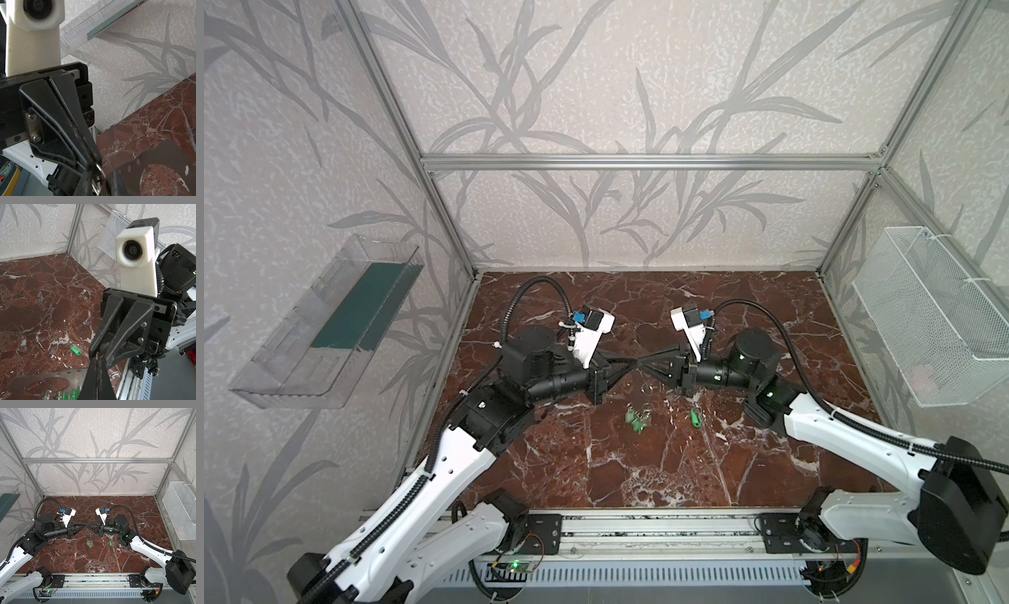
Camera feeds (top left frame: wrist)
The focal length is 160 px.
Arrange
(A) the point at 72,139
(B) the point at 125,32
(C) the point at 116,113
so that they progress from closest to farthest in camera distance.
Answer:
1. (A) the point at 72,139
2. (B) the point at 125,32
3. (C) the point at 116,113

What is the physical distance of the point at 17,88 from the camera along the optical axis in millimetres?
133

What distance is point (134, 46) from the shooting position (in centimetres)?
64.5

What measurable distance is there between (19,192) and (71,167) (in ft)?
2.36

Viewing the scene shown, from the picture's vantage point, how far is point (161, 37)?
0.64m

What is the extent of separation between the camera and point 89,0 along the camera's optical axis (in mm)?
565

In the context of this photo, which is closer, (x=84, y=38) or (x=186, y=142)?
(x=186, y=142)

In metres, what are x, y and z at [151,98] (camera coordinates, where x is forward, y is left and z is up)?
(0.740, -0.241, 0.001)

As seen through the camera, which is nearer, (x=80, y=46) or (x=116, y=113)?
(x=80, y=46)

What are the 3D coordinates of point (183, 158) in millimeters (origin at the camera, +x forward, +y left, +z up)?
(417, -211, -139)

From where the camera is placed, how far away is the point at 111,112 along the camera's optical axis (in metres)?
0.76

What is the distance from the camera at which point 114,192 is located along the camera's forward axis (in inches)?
3.03

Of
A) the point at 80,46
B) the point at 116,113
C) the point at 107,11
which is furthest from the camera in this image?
the point at 116,113

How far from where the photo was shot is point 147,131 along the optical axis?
552mm

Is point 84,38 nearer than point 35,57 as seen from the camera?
No

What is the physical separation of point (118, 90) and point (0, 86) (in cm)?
60.8

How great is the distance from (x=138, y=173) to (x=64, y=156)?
387 millimetres

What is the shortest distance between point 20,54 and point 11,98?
3.7 cm

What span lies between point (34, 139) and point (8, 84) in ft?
0.16

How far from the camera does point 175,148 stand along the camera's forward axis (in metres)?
0.45

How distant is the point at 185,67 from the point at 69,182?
2.021 feet

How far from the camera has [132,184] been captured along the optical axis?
44.0 centimetres

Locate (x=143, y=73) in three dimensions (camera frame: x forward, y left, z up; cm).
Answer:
(69.1, -19.3, 10.0)
